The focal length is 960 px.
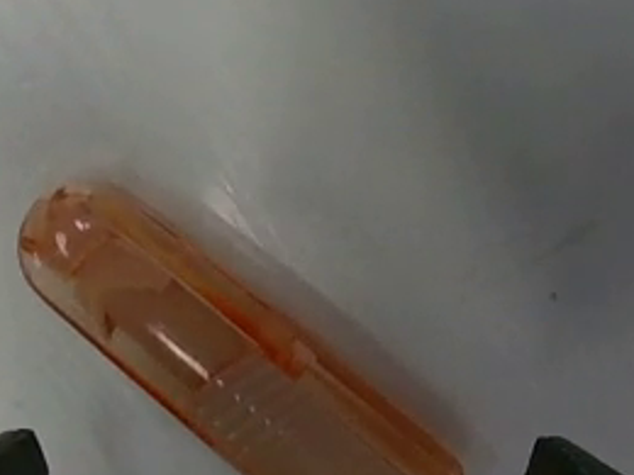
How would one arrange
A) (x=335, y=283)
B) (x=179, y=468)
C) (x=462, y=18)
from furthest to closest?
(x=179, y=468), (x=335, y=283), (x=462, y=18)

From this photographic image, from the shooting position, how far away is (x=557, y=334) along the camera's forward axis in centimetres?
15.1

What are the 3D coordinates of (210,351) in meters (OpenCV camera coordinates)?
(-0.016, 0.018, 0.147)

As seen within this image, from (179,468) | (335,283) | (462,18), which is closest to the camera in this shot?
(462,18)

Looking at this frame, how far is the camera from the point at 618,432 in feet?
0.52

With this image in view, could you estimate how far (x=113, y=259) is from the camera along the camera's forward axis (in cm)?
14.3

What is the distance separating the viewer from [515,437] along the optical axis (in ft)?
0.53

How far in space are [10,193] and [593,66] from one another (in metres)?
0.09

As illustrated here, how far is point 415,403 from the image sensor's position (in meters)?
0.16

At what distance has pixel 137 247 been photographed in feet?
0.47

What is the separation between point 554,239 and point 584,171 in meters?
0.01

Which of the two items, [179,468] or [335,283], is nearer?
[335,283]

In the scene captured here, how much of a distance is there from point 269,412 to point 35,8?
69 millimetres

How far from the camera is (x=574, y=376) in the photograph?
15.5 cm

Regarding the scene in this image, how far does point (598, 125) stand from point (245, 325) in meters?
0.06

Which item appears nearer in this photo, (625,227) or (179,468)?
(625,227)

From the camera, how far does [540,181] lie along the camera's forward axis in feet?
0.46

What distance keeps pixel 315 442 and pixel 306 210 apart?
0.123 ft

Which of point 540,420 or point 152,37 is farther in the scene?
point 540,420

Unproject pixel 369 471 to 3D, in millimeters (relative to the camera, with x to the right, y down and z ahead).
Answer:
(9, 39, 155)

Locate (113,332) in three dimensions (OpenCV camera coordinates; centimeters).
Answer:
(-3.2, 1.5, 14.8)

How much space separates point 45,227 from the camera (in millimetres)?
143

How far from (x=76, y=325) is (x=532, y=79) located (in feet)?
0.26
